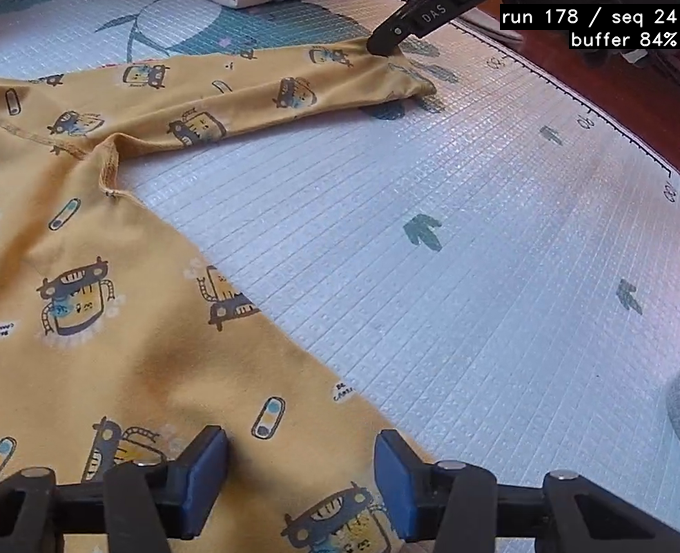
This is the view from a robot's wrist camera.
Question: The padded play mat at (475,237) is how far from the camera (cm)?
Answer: 26.8 centimetres.

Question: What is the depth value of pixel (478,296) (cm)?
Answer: 24.0 centimetres.

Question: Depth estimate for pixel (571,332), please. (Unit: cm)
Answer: 24.1 centimetres.

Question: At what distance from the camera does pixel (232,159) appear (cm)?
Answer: 26.0 centimetres.

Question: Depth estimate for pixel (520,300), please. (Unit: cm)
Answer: 24.6 centimetres.

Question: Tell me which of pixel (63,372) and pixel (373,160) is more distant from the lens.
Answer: Pixel (373,160).

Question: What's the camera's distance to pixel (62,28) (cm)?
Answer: 33.0 centimetres.

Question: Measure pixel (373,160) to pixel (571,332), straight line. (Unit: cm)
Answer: 14.4 centimetres.

